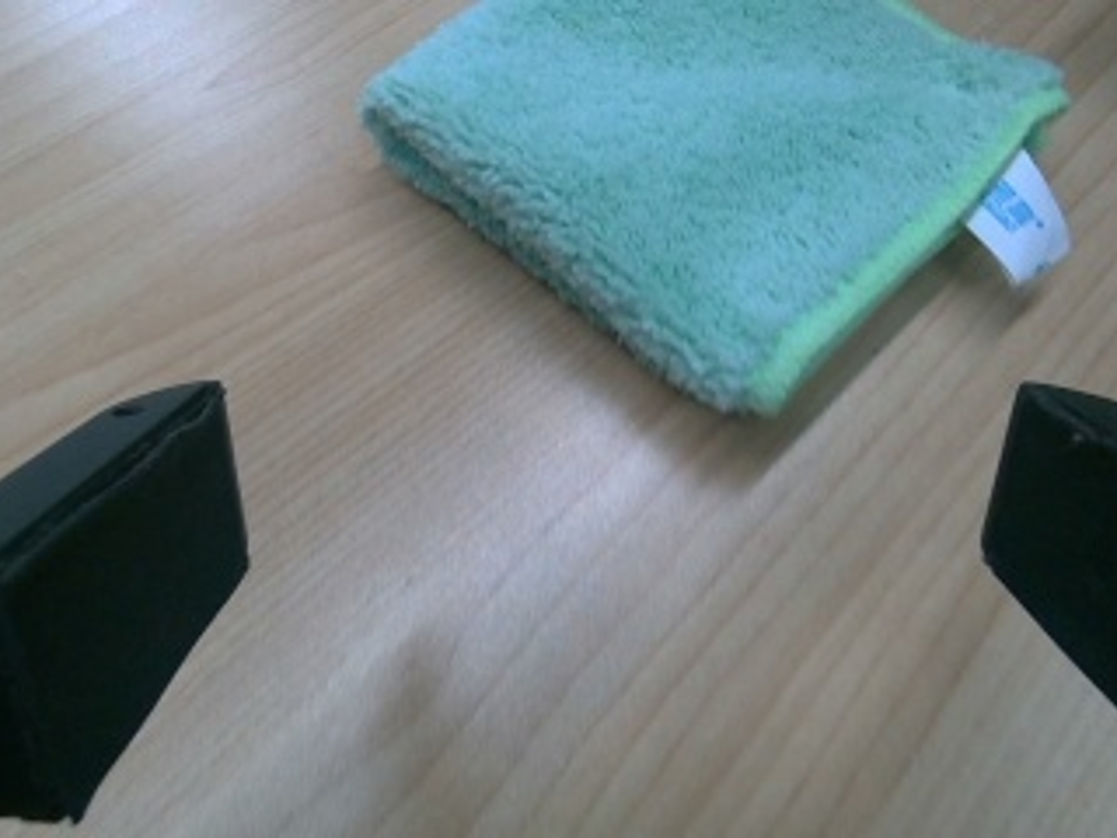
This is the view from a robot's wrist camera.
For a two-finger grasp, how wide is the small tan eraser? small tan eraser not found
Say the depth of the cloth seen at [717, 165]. 17.1cm
